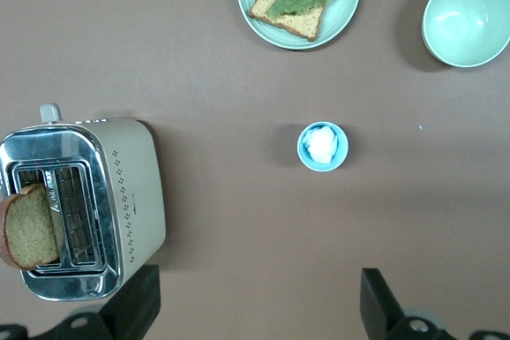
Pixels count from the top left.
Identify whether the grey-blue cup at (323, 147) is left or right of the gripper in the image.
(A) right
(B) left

(A) right

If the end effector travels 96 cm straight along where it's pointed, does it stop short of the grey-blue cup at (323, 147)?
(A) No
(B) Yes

(A) No

